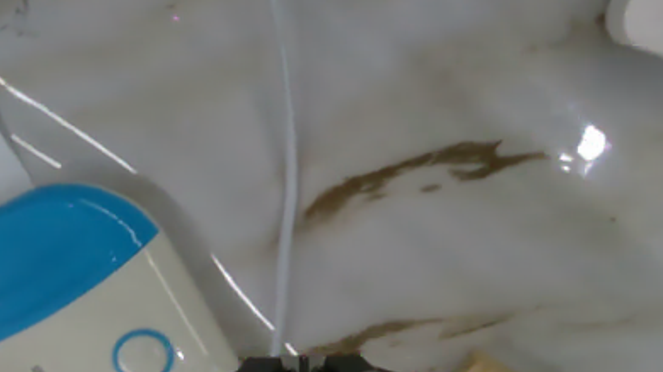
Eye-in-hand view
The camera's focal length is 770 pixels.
Where along the depth axis is pixel (x=359, y=287), counting from the camera? (in cm) About 36.5 cm
Q: distance between pixel (x=334, y=318) and pixel (x=41, y=126)? (in cm) About 16.4 cm
Please tell me the depth of pixel (x=439, y=187) as seen from the camera. (in cm) About 34.9 cm
Estimate the camera's range to pixel (x=334, y=318). (in cm) About 37.0 cm
